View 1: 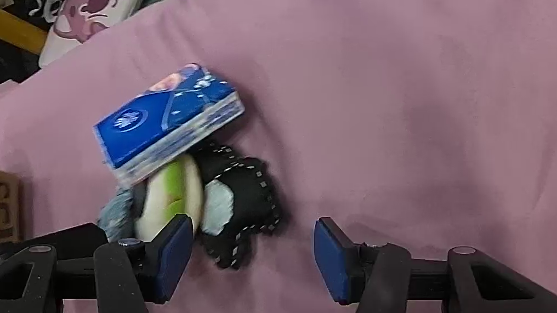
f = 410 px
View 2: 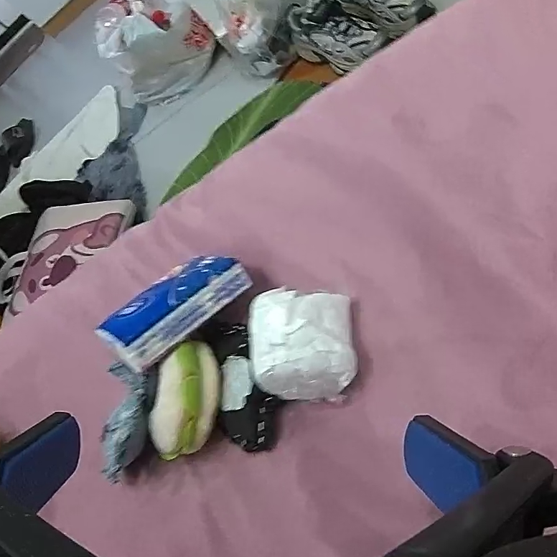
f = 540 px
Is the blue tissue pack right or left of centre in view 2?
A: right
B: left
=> B
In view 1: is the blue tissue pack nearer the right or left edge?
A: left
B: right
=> A
